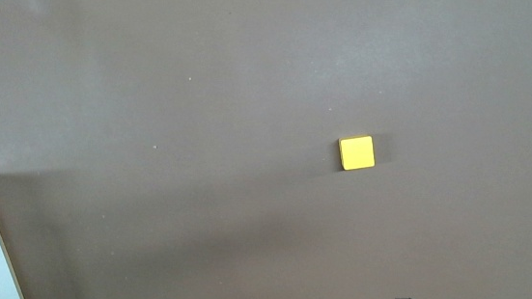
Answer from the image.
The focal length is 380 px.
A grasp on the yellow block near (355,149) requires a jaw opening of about 0.052 meters.
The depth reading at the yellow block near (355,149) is 0.609 meters.
